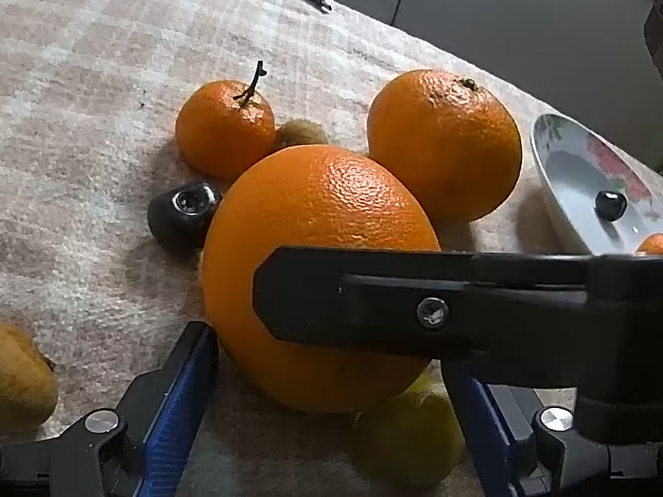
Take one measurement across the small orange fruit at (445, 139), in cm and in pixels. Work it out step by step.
True size ≈ 7.2 cm
Opposite edges: (389, 82), (505, 199)
Apparent size = sqrt((505 - 389)^2 + (199 - 82)^2) = 165 px
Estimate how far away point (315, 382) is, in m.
0.10
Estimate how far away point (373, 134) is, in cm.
19.8
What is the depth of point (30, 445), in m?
0.07
